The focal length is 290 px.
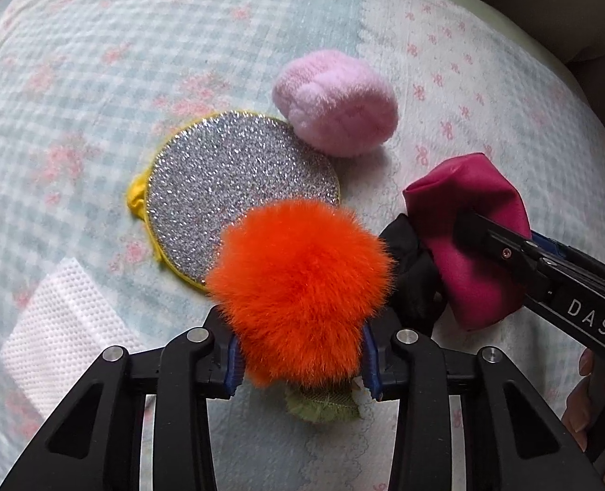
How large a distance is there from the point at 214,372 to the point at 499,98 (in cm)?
32.8

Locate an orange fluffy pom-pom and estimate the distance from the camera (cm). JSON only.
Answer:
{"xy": [301, 283], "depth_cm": 8.1}

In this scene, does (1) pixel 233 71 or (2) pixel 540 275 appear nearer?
(2) pixel 540 275

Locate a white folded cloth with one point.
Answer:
(63, 330)

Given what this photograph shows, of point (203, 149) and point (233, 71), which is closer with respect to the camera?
point (203, 149)

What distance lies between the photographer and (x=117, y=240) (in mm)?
145

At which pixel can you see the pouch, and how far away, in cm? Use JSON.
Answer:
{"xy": [468, 284], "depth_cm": 13.2}

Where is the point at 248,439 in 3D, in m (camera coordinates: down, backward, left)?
(0.114, -0.140, 0.031)

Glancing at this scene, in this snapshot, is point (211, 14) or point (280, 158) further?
point (211, 14)

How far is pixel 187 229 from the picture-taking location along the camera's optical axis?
0.140 m

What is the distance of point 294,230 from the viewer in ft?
0.291

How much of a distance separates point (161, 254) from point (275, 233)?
3.41 inches

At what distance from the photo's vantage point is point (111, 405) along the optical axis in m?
0.049

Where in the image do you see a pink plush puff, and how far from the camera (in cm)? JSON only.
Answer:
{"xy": [334, 102], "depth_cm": 12.6}

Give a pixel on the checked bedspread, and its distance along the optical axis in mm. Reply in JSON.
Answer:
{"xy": [68, 85], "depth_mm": 150}

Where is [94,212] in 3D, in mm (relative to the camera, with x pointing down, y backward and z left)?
(-16, -144, 128)

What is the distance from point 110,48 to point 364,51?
219 millimetres

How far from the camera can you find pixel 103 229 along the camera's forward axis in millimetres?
144

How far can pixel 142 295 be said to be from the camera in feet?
0.471

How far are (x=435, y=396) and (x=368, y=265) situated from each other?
0.148ft

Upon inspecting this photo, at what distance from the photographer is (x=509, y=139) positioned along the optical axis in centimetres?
21.2

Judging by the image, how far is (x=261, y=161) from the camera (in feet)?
0.493
